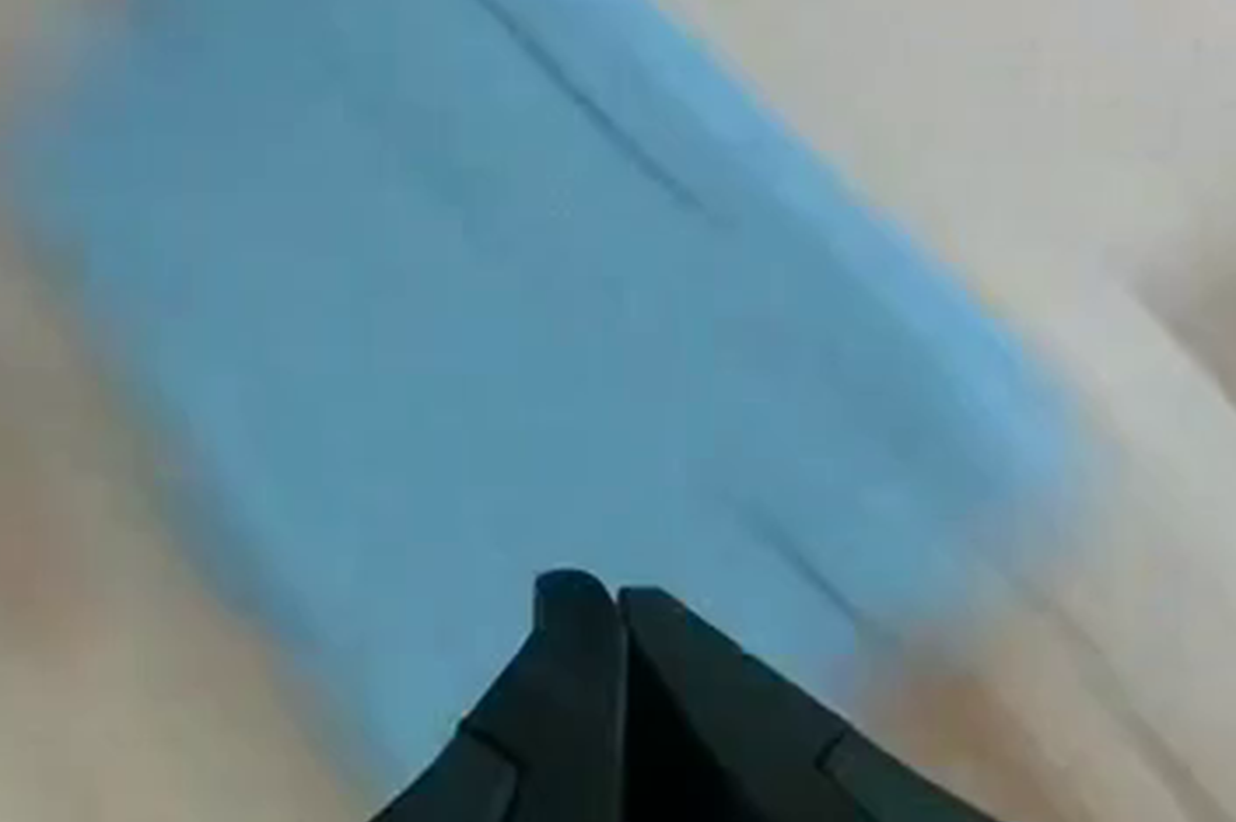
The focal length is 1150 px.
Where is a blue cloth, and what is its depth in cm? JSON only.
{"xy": [554, 271], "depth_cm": 23.9}
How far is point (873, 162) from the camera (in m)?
0.21
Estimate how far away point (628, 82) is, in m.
0.24
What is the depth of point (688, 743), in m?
0.08
